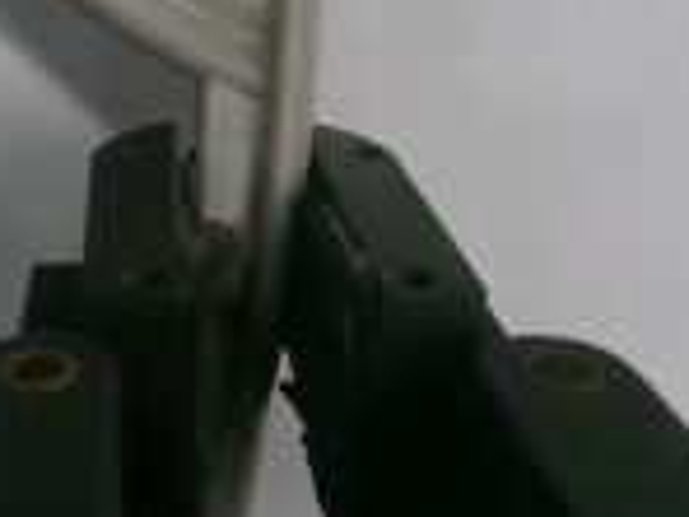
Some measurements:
Q1. depth of the point at 197,402
A1. It's 8.0 centimeters away.

Q2. At what distance from the camera does the point at 30,39 appear?
A2. That's 11.7 centimeters.

Q3. How far is the point at 649,426 from where the picture was taken?
A3. I'd estimate 7.3 centimeters.

Q4. From the viewpoint of this shot, is the point at 86,314 under 5 centimeters away?
A4. no

